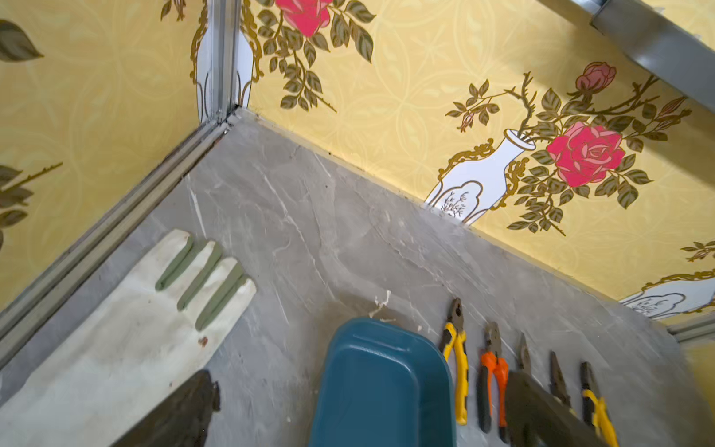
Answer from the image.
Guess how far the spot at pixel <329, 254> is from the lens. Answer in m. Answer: 0.486
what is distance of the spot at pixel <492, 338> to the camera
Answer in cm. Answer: 49.6
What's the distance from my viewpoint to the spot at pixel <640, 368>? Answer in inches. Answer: 24.3
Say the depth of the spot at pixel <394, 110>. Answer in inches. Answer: 21.8
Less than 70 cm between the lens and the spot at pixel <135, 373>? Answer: Yes
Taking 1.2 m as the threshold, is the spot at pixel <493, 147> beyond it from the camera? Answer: No
